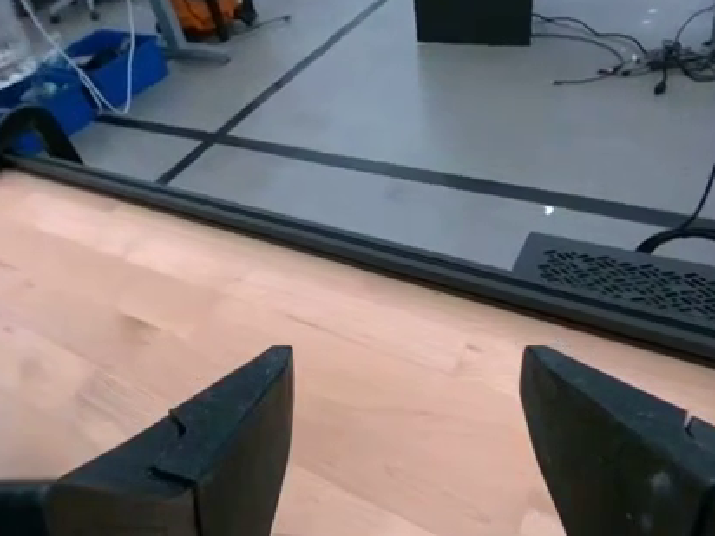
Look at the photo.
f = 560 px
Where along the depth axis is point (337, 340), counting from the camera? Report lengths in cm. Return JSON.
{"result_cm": 40}
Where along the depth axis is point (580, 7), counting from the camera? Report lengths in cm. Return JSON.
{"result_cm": 267}
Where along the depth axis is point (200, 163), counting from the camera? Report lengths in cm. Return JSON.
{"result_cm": 234}
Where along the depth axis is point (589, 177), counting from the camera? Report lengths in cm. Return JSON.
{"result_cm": 178}
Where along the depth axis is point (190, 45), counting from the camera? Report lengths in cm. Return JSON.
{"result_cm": 322}
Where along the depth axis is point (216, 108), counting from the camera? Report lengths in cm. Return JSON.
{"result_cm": 269}
